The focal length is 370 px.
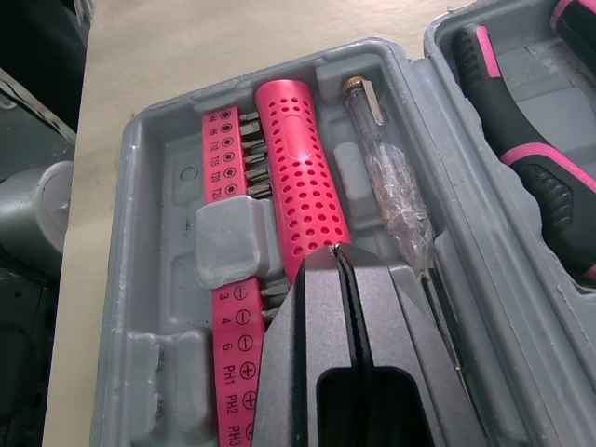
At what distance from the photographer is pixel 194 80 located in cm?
19.7

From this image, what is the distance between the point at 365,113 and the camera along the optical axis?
14.3 centimetres

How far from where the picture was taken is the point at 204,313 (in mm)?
126

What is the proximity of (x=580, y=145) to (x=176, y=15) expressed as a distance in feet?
0.762

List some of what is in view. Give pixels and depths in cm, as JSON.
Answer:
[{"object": "pink perforated handle", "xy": [298, 177], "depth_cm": 12.6}]

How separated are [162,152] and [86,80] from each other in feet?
0.345

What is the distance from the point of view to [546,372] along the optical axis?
86 millimetres

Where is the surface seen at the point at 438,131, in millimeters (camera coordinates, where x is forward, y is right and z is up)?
(124, 46, 31)

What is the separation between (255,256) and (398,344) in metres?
0.063

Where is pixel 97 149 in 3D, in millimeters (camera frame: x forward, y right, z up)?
(187, -105, 37)

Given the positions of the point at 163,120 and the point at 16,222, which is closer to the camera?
the point at 163,120

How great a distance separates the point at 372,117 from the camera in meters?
0.141

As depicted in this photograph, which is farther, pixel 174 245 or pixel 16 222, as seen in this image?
pixel 16 222

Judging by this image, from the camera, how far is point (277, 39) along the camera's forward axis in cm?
19.9

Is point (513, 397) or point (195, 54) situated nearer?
point (513, 397)

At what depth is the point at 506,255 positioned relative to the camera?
10.1 centimetres

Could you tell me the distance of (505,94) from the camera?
12.6 centimetres

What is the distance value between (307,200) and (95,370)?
0.318ft
